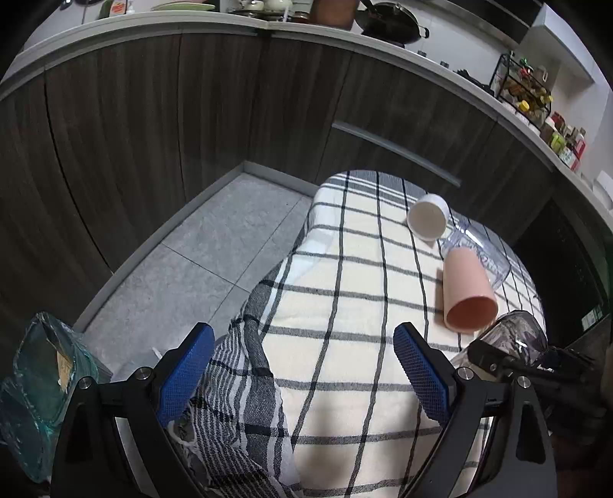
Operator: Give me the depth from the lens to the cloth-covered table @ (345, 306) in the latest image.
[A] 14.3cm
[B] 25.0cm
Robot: B
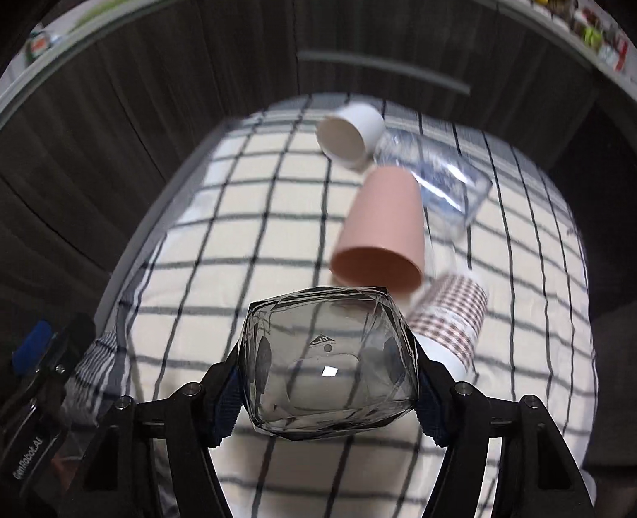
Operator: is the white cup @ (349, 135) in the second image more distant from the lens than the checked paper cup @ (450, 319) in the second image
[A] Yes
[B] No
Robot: A
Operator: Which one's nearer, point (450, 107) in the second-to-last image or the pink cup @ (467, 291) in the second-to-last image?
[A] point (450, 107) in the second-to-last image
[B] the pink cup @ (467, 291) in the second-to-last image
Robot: B
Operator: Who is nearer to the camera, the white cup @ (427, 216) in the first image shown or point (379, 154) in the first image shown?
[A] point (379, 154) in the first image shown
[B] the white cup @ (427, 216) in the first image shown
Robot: B
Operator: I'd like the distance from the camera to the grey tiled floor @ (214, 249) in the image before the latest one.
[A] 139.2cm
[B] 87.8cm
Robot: B
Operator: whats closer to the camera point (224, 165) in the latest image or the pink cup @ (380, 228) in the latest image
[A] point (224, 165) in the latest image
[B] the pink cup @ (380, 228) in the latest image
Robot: B
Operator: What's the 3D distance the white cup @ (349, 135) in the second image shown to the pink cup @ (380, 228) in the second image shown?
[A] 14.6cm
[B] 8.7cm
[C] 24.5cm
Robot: A
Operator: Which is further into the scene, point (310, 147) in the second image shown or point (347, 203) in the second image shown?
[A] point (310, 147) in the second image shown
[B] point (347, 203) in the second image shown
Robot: A
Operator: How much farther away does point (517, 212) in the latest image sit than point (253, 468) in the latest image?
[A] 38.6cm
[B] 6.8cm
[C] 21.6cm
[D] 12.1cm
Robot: D
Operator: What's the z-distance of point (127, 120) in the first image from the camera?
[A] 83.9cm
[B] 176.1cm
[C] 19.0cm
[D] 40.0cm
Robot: D
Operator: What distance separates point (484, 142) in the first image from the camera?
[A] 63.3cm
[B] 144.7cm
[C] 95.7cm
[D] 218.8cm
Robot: A
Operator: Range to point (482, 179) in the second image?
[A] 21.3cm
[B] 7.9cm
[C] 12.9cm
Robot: A
